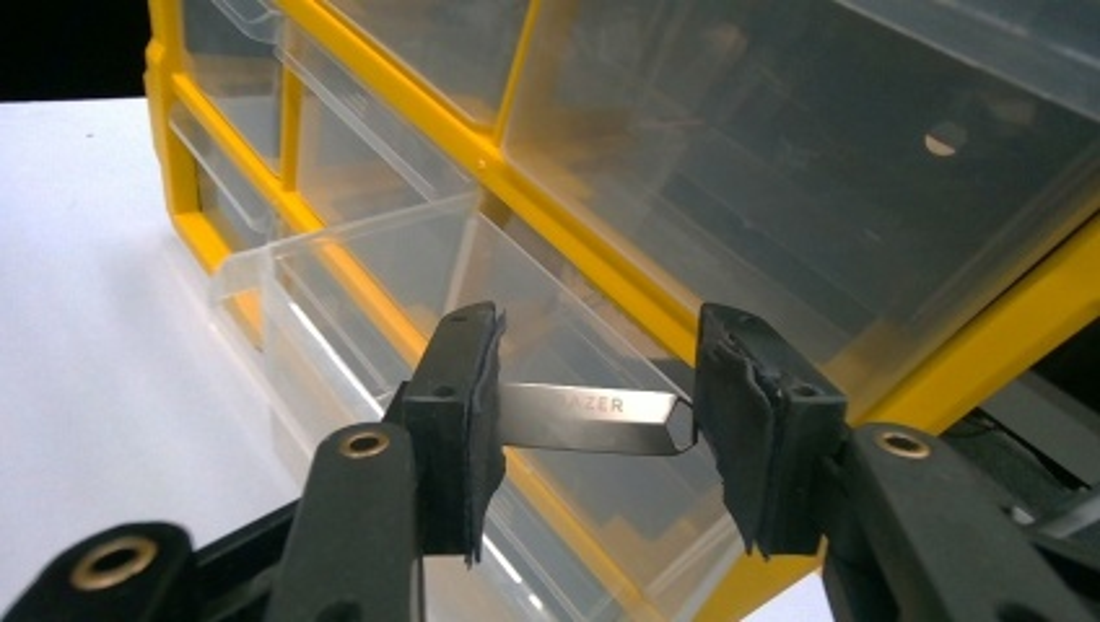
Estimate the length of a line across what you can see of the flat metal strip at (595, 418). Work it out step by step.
True span ≈ 1.1 cm
Edge pixels: (593, 452), (597, 388)
Span in the image = √((597 − 593)² + (452 − 388)²) = 64 px
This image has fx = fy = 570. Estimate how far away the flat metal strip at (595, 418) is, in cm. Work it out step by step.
Depth = focal length × true span ÷ span in the image = 570 × 1.1 ÷ 64 = 9.8 cm
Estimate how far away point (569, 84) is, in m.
0.14
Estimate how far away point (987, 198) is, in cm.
9.1
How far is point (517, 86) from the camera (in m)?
0.15
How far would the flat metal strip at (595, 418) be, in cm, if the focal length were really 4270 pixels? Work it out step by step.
Depth = focal length × true span ÷ span in the image = 4270 × 1.1 ÷ 64 = 73.4 cm
